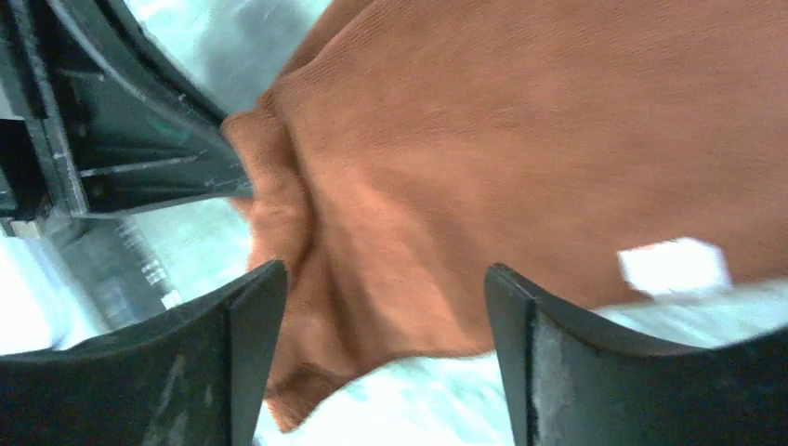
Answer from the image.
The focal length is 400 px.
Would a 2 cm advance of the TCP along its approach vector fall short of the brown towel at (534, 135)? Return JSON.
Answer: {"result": true}
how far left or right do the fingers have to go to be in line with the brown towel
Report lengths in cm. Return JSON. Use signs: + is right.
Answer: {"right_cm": 6.1}
